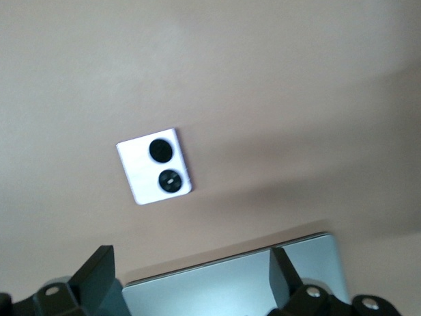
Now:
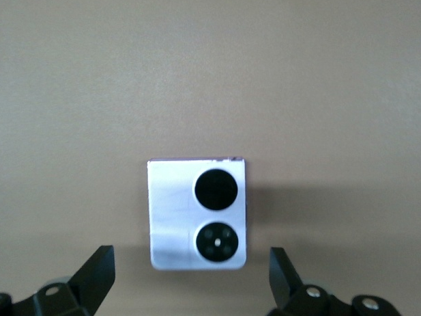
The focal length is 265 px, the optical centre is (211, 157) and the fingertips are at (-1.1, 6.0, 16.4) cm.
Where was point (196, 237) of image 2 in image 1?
[158, 180]
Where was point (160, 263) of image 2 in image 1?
[141, 201]
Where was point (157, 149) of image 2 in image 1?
[122, 135]
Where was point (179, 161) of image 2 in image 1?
[134, 140]
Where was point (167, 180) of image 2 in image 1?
[131, 152]
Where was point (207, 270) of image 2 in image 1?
[170, 198]
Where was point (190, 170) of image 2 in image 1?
[143, 143]
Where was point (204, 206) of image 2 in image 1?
[157, 162]
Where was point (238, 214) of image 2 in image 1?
[177, 162]
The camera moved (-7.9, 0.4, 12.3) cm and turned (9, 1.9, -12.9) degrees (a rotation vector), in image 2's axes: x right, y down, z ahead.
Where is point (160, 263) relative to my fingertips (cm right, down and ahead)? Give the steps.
Match in image 1: (141, 201)
Lens distortion: small
Without the rotation = (141, 201) rotated by (-9, -1.9, 12.9) degrees = (116, 227)
Disparity in x = 116 - 160 = -44 px
Pixels from centre = 116 - 211 = -95 px
Depth = (focal length × move right - pixels from centre × move ahead) / disparity = (265 × (-7.9) - (-95) × 12.3) / (-44) = (-2093.5 - (-1168.5)) / (-44) = -925 / (-44) = 21.0 cm
Right of the camera = (x - centre x) × depth / focal length = (160 - 211) × 21.0 / 265 = -4.0 cm
Down from the camera = (y - centre y) × depth / focal length = (263 - 157) × 21.0 / 265 = 8.4 cm
From the fingertips = (right, down, depth) - fingertips = (-4.0, 8.4, 21.0) - (-1.1, 6.0, 16.4) = (-2.9, 2.4, 4.6) cm
Between the fingers? no
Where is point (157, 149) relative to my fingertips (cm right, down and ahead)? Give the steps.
Match in image 1: (122, 135)
Lens distortion: small
Without the rotation = (122, 135) rotated by (-9, -1.9, 12.9) degrees = (115, 156)
Disparity in x = 115 - 157 = -42 px
Pixels from centre = 115 - 211 = -96 px
Depth = (focal length × move right - pixels from centre × move ahead) / disparity = (265 × (-7.9) - (-96) × 12.3) / (-42) = (-2093.5 - (-1180.8)) / (-42) = -912.7 / (-42) = 21.7 cm
Right of the camera = (x - centre x) × depth / focal length = (157 - 211) × 21.7 / 265 = -4.4 cm
Down from the camera = (y - centre y) × depth / focal length = (149 - 157) × 21.7 / 265 = -0.7 cm
From the fingertips = (right, down, depth) - fingertips = (-4.4, -0.7, 21.7) - (-1.1, 6.0, 16.4) = (-3.3, -6.7, 5.3) cm
Between the fingers? no
